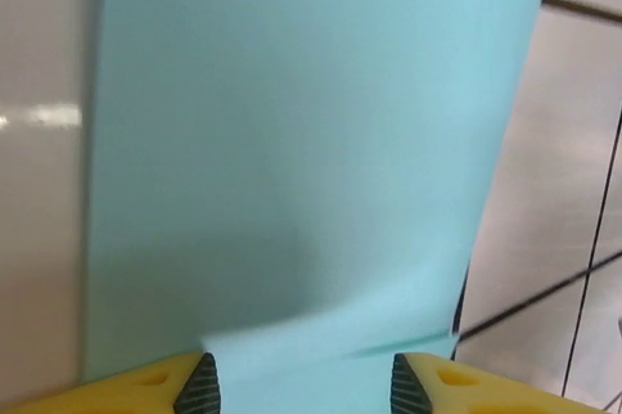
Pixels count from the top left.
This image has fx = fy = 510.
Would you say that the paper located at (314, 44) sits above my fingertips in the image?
yes
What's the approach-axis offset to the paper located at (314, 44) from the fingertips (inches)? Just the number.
1.0
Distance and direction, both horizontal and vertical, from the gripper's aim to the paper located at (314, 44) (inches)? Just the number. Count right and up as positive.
0.1, 2.2
